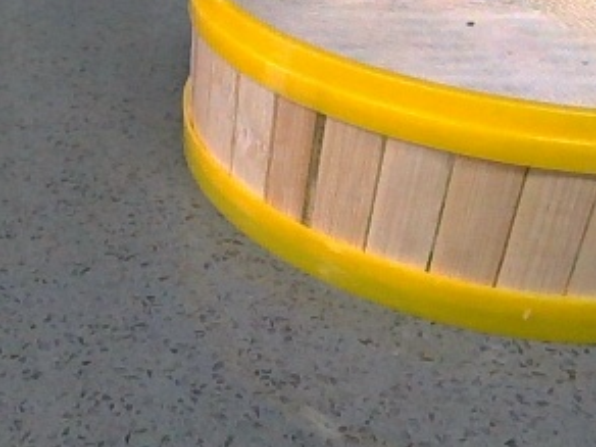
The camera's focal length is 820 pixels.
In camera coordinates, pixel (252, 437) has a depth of 190 millimetres.
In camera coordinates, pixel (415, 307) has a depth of 233 millimetres.
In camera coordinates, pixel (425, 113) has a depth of 206 millimetres.
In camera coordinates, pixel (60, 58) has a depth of 364 millimetres.
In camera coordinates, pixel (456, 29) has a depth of 361 millimetres.
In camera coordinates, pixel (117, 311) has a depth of 221 millimetres.
